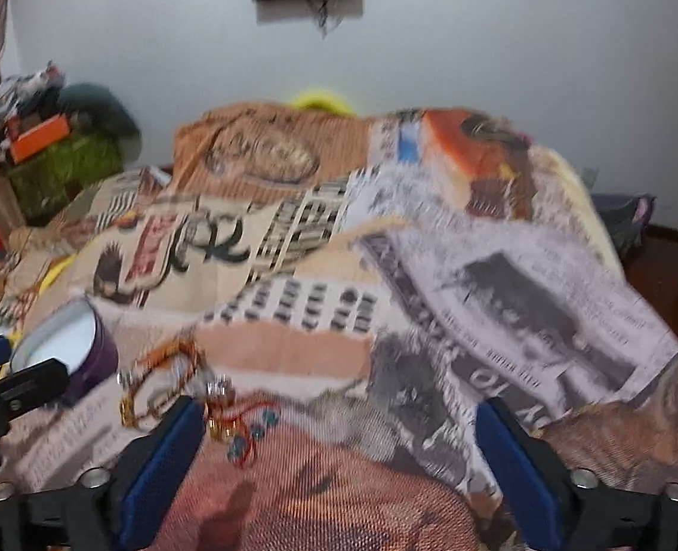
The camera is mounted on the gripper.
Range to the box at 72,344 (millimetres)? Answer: 243 millimetres
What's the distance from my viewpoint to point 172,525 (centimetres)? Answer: 11.2 centimetres
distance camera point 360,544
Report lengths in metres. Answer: 0.103 metres
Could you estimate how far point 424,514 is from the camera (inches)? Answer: 4.5 inches
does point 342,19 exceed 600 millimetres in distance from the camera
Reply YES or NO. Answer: YES
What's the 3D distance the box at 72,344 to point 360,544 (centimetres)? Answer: 27.0 centimetres
